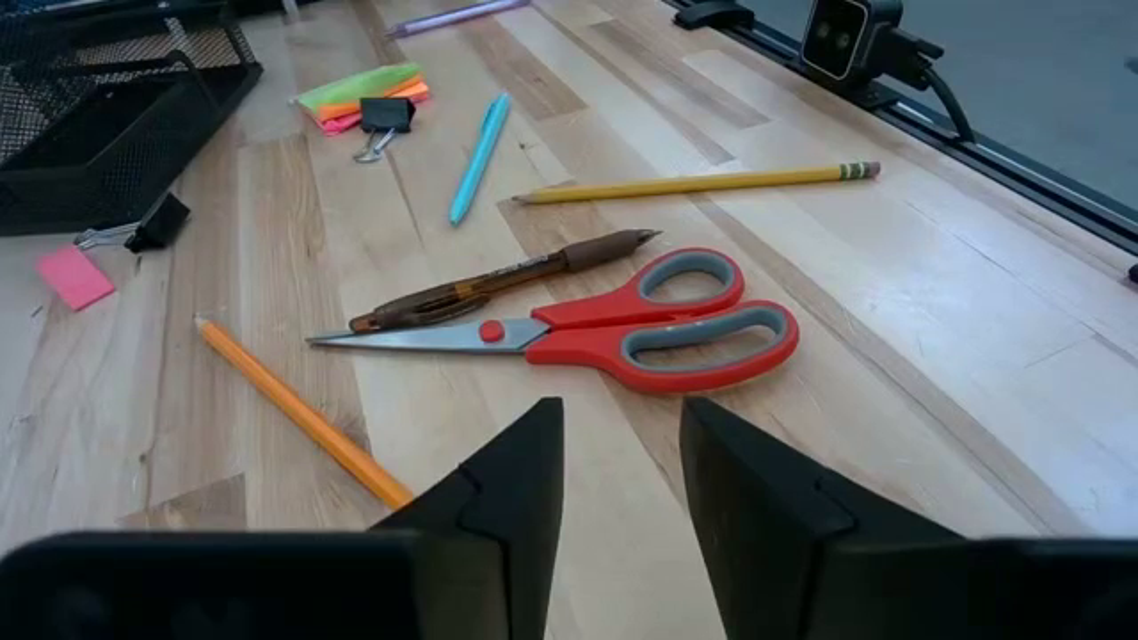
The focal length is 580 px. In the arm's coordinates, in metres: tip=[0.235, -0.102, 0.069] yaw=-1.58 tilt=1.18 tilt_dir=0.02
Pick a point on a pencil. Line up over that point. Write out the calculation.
Pencil: pixel (374, 477)
Where the gripper would land: (629, 607)
Gap right in the picture ≈ -0.083 m
Gap up in the picture ≈ 0.041 m
Picture right, in the arm's axes = (cos(yaw), sin(yaw)) = (cos(-1.58), sin(-1.58)) = (-0.009, -1.000)
Picture up, in the arm's axes = (-sin(yaw), cos(yaw)) = (1.000, -0.009)
Move = gap right · picture right + gap up · picture up = -0.083 · (-0.009, -1.000) + 0.041 · (1.000, -0.009) = (0.042, 0.083) m
Target = tip + move = (0.235, -0.102) + (0.042, 0.083) = (0.277, -0.019) m
Distance to move = √(0.042² + 0.083²) = 0.093 m
Lined up already (within 0.02 m)? 0.093 ≥ 0.02, so no
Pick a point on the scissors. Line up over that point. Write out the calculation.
Scissors: pixel (591, 331)
Where the gripper would land: (629, 607)
Gap right in the picture ≈ -0.008 m
Gap up in the picture ≈ 0.100 m
Picture right, in the arm's axes = (cos(yaw), sin(yaw)) = (cos(-1.58), sin(-1.58)) = (-0.009, -1.000)
Picture up, in the arm's axes = (-sin(yaw), cos(yaw)) = (1.000, -0.009)
Move = gap right · picture right + gap up · picture up = -0.008 · (-0.009, -1.000) + 0.100 · (1.000, -0.009) = (0.100, 0.007) m
Target = tip + move = (0.235, -0.102) + (0.100, 0.007) = (0.335, -0.095) m
Distance to move = √(0.100² + 0.007²) = 0.100 m
Lined up already (within 0.02 m)? 0.100 ≥ 0.02, so no
